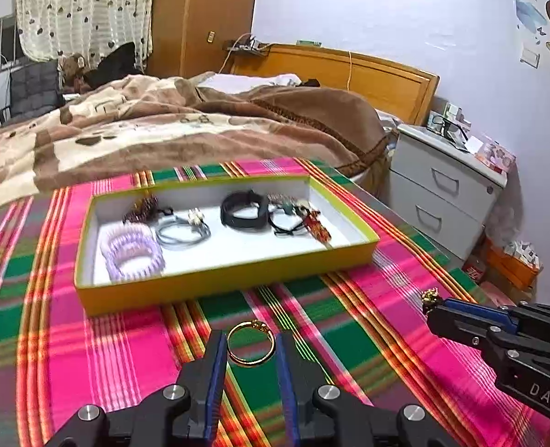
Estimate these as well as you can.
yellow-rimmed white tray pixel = column 226, row 281
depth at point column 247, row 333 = 7.7 inches.
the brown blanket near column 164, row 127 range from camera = 31.4 inches.
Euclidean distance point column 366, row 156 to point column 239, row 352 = 31.2 inches.
